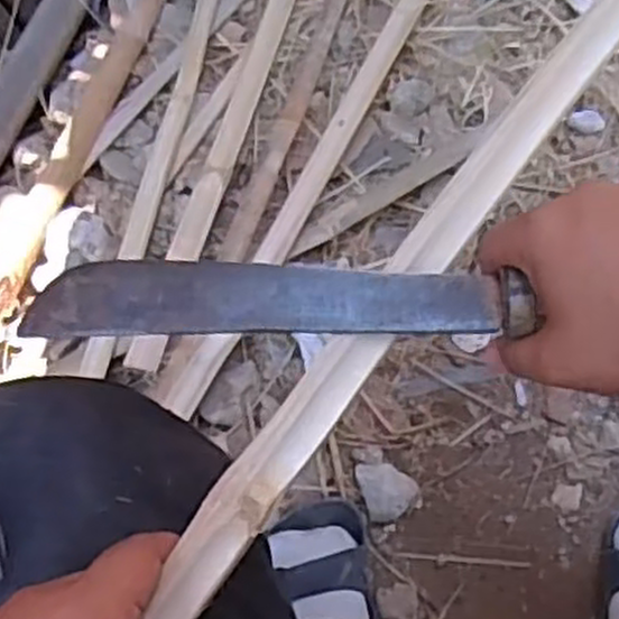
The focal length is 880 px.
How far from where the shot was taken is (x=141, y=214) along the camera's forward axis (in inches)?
35.05

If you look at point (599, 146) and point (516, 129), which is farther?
point (599, 146)

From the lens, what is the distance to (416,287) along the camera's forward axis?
0.40 meters

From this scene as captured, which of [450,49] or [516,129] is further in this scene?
[450,49]

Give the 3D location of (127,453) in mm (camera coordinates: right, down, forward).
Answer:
(-85, 69, 424)

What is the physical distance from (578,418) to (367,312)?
0.46m

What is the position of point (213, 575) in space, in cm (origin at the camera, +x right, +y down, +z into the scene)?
(-4.0, 11.3, 37.4)

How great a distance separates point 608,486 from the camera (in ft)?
2.51

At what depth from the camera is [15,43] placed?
3.164 feet

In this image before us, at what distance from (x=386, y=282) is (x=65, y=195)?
0.57 m

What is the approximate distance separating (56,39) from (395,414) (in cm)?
54.6

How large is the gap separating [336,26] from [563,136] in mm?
279

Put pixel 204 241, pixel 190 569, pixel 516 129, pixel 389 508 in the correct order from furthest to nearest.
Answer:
pixel 204 241 → pixel 389 508 → pixel 516 129 → pixel 190 569

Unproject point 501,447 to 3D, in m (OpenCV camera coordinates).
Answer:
(0.180, 0.129, 0.798)

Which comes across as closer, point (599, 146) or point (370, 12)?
point (599, 146)

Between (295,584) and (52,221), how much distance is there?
42.5 centimetres

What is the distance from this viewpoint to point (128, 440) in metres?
0.43

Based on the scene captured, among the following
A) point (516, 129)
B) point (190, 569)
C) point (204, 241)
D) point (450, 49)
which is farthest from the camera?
point (450, 49)

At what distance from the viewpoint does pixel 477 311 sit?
38.9 centimetres

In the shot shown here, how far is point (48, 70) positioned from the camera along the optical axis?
96.1cm

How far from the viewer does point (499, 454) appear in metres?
0.80

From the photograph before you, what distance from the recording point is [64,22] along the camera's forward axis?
986 millimetres

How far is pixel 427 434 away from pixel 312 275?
0.43 metres
